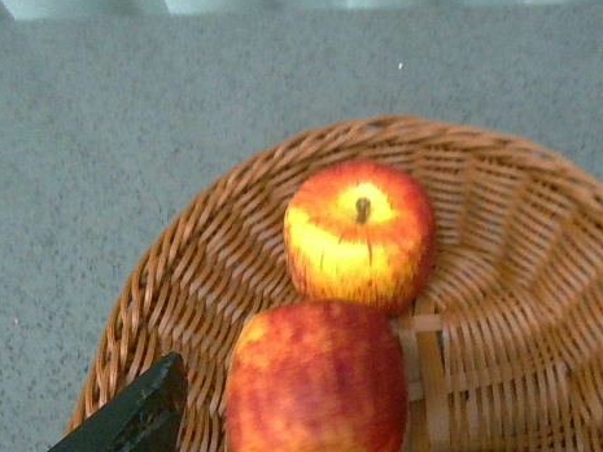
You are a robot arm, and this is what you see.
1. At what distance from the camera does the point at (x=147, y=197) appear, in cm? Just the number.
34.8
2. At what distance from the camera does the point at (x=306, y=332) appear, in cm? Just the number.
19.2
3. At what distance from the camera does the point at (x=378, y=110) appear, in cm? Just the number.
35.8
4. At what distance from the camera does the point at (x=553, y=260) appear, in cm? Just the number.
23.5
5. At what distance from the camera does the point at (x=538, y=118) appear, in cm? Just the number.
33.2
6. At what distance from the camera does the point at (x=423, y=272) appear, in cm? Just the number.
22.4
